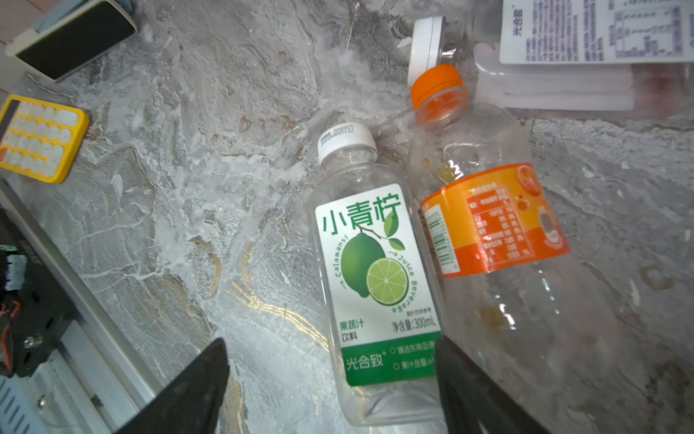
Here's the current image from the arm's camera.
Does the green lime label at <376, 282> sit on the left-hand side of the gripper in this picture?
No
In tool terms, how much left/right and up/down until the tool tip points at the white printed label at <563, 56>? Tell me briefly.
12.9 cm to the right and 9.9 cm up.
How far ahead, along the approach direction, is the green lime label at <376, 282> from the gripper fingers? Tell me briefly.
4.0 cm or so.
fingertips to the white printed label at <563, 56>, forward component along the gripper's axis only? Tell me briefly.
9.0 cm forward.
